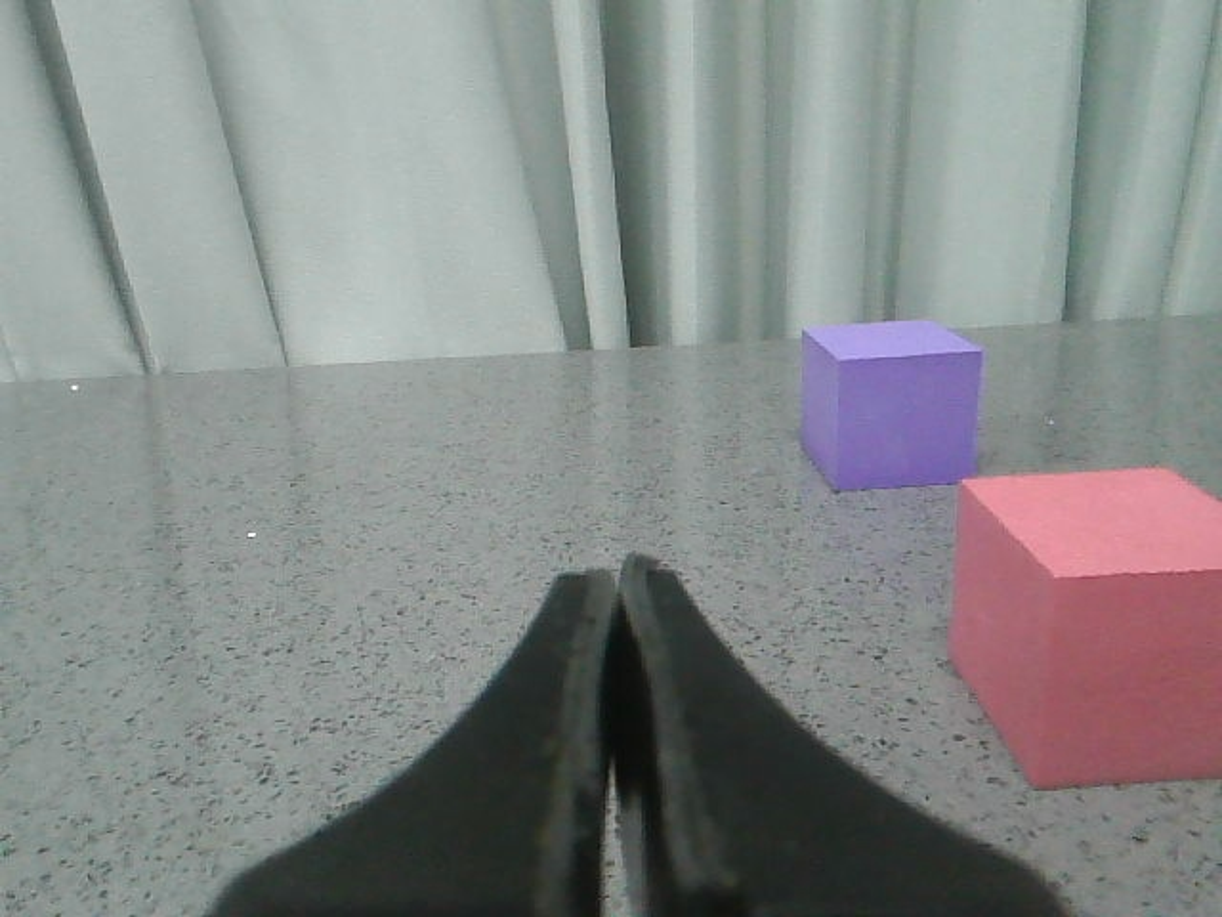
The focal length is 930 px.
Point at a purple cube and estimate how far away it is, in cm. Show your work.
Position in the image: (892, 402)
Endpoints: (800, 405), (978, 405)
Size in pixels = 978 - 800 = 178 px
Real size ~ 8.1 cm
Depth = focal length * real size / size in pixels = 930 * 8.1 / 178 = 42.3 cm
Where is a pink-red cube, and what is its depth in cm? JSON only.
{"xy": [1098, 619], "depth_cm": 21.7}
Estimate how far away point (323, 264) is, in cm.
64.2
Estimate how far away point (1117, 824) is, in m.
0.220
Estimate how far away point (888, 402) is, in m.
0.394
